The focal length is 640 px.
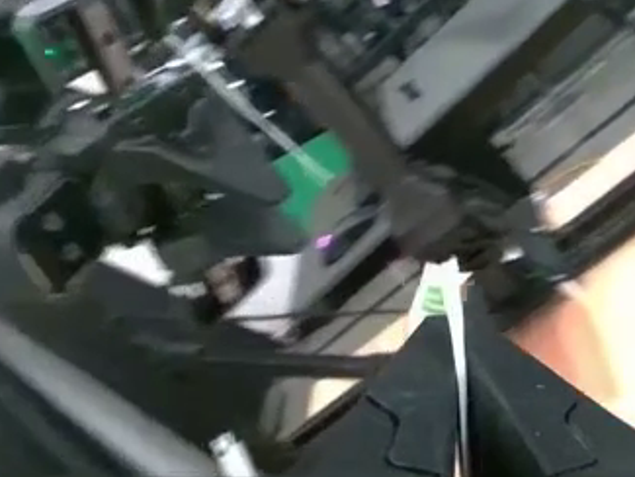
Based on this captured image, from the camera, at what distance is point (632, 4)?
10.515 ft

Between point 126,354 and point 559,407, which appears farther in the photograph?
point 126,354

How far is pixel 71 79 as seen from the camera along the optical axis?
284 millimetres

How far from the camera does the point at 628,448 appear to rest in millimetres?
58

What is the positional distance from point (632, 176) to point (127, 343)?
1.852 feet

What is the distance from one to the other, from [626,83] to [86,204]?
307.8 centimetres

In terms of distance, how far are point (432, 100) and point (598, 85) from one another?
2.50 m

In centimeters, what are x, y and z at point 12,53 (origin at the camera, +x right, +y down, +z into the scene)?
(-14.9, -9.1, 33.1)

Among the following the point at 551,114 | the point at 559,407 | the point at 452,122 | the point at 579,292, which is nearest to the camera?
the point at 559,407

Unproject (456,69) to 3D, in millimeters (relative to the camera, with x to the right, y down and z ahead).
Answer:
(232, -280, 1022)

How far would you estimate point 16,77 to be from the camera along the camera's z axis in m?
0.33

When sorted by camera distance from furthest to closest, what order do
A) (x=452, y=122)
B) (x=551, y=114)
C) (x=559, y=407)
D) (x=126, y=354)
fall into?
(x=551, y=114), (x=452, y=122), (x=126, y=354), (x=559, y=407)

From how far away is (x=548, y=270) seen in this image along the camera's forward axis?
1.984 feet

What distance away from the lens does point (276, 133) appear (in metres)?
3.71

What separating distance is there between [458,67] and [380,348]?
0.49m

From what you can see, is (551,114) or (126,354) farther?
(551,114)

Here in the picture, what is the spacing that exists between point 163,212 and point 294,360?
422 mm

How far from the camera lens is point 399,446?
6.2cm

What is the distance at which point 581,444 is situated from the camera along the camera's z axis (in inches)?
2.36

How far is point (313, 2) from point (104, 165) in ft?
1.18

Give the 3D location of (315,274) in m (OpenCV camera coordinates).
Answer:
(0.001, 0.062, 1.097)

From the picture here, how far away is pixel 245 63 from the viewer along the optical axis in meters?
0.60

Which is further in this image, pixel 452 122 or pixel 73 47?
pixel 452 122
